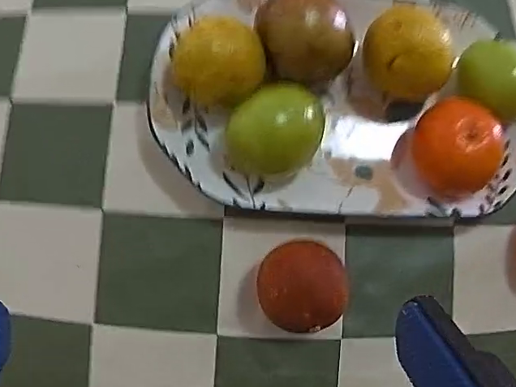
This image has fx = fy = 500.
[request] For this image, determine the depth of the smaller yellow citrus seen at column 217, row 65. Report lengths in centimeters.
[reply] 28.8
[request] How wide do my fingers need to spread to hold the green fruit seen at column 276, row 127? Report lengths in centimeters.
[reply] 5.7
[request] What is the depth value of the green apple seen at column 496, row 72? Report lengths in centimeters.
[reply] 28.1
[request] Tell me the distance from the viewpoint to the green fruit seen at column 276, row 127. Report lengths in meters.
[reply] 0.277
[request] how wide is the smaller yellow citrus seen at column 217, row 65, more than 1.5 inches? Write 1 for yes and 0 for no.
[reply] 1
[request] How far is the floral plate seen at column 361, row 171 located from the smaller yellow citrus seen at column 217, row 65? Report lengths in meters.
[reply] 0.118
